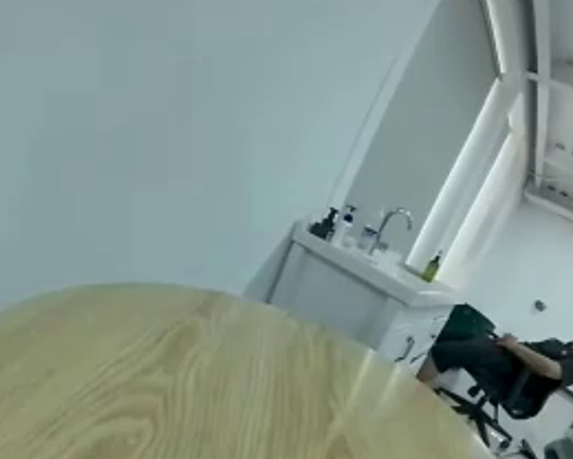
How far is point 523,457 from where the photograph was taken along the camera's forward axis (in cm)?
153.4

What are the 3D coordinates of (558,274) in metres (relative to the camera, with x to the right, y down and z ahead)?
(3.454, 0.360, 3.434)

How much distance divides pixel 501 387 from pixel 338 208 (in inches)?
53.65

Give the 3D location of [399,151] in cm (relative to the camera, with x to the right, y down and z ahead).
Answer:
(52.9, -39.6, 160.0)

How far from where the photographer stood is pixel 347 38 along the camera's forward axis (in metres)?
1.112

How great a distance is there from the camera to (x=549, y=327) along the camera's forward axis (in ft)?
10.856

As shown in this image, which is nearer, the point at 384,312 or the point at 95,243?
the point at 95,243

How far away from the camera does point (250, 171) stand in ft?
3.437

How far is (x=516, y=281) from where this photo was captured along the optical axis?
3681 millimetres

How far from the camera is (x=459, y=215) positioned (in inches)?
98.31

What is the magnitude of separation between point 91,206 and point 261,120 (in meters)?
0.510

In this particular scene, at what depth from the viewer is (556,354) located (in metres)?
1.394

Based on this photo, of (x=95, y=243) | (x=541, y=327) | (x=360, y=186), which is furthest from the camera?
(x=541, y=327)

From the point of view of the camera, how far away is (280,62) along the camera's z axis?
0.987m

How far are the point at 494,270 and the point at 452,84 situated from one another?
10.104 ft

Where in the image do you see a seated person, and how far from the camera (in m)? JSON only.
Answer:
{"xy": [521, 358], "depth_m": 1.420}

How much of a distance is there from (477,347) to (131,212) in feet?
5.803

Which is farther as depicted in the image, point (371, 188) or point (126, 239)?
point (371, 188)
